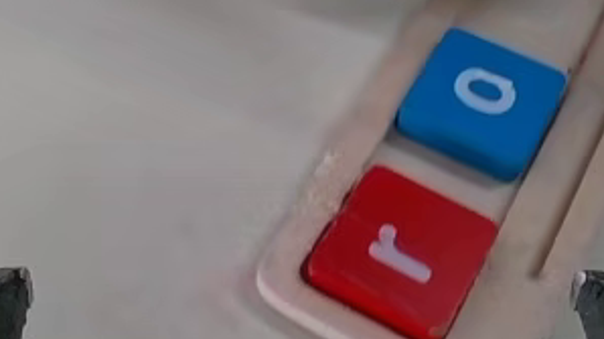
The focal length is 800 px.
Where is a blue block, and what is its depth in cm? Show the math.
Location: (481, 104)
Edges: (419, 74), (543, 131)
Span in the image = √((543 - 419)² + (131 - 74)²) = 136 px
True span ≈ 3.1 cm
Distance from the camera = focal length · true span / span in the image = 800 · 3.1 / 136 = 18.2 cm
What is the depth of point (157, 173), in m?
0.19
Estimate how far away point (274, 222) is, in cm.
18.3
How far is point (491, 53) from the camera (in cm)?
19.5
